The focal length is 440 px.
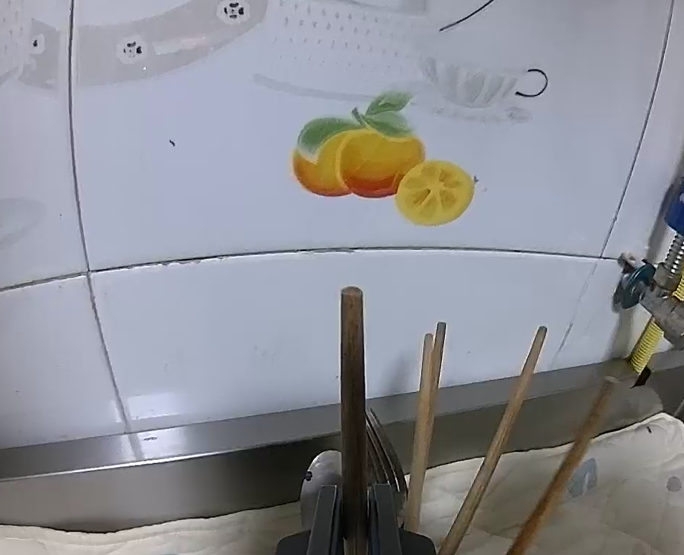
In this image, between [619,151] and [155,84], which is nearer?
[155,84]

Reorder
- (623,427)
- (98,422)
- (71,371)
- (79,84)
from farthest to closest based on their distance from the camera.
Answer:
(623,427) → (98,422) → (71,371) → (79,84)

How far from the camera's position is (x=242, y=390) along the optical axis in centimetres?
25.6

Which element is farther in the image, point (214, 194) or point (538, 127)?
point (538, 127)

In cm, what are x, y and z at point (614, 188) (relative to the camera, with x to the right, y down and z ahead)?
(18.8, -7.4, 26.6)

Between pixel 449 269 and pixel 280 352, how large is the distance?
4.36 inches

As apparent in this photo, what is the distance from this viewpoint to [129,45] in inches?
5.92

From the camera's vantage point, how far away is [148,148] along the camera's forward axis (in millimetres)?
175

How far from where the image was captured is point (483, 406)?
11.70 inches

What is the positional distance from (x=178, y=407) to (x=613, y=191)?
1.058 ft

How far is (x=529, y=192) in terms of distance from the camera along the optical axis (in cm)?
24.8

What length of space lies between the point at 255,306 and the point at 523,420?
23.6 centimetres

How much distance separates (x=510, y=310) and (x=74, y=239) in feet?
0.888

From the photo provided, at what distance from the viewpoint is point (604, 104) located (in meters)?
0.229

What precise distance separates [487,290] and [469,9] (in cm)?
17.6

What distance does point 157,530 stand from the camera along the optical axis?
0.794ft

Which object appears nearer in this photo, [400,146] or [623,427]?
[400,146]

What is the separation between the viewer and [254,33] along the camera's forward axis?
0.166m

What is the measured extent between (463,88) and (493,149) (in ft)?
0.132

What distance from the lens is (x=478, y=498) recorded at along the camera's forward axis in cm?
18.2

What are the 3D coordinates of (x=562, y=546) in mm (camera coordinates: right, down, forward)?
(196, 225, 297)

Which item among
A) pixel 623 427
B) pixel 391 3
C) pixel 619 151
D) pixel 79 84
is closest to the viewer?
pixel 79 84

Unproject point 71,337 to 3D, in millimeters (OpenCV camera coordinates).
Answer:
(-143, 24, 202)
